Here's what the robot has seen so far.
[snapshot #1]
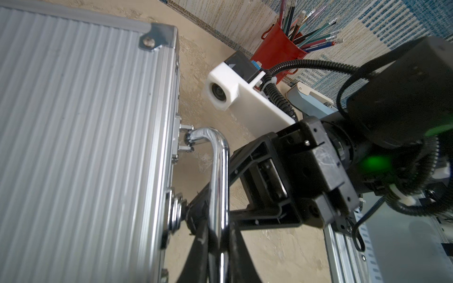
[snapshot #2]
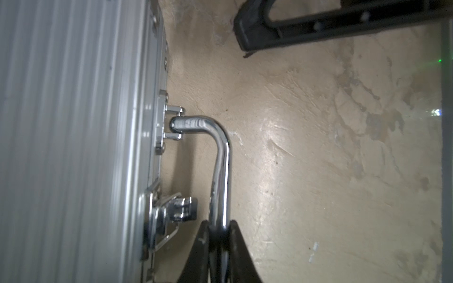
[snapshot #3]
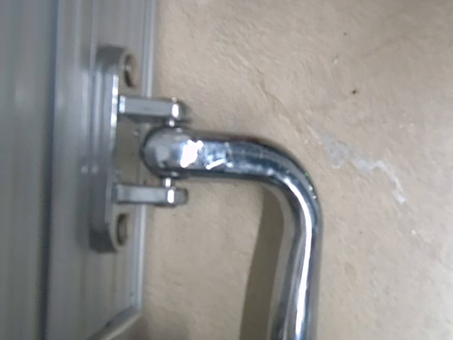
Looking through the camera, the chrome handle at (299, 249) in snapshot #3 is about 7.8 centimeters away.
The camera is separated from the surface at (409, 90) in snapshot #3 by 7.9 centimeters.
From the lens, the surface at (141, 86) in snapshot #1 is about 8.9 centimeters away.
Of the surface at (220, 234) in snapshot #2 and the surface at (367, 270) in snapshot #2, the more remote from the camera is the surface at (367, 270) in snapshot #2.
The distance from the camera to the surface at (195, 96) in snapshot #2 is 11.3 centimeters.
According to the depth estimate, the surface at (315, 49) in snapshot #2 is 13.5 centimeters from the camera.
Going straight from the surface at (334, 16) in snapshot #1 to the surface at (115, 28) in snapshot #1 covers 46.8 centimeters.
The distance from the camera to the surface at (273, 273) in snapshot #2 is 11.6 centimeters.
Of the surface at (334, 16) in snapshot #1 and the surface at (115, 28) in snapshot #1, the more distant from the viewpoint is the surface at (334, 16) in snapshot #1.
